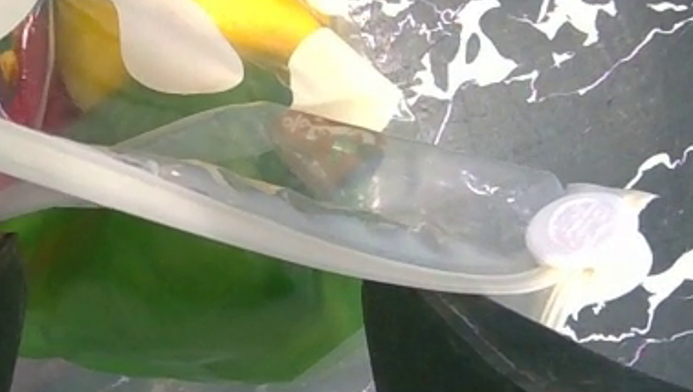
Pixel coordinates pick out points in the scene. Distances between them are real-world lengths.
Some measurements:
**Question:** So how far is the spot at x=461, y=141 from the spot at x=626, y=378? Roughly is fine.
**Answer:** 186 mm

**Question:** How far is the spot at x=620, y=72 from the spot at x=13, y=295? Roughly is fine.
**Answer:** 211 mm

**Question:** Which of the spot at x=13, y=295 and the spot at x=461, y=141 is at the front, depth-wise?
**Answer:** the spot at x=13, y=295

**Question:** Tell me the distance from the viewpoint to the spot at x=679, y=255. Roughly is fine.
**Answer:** 292 mm

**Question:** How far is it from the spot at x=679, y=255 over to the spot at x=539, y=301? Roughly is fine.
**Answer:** 183 mm

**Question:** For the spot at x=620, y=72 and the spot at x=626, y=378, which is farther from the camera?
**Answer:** the spot at x=620, y=72

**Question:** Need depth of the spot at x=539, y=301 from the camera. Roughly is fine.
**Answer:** 127 mm

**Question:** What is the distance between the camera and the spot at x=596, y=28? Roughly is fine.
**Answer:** 271 mm

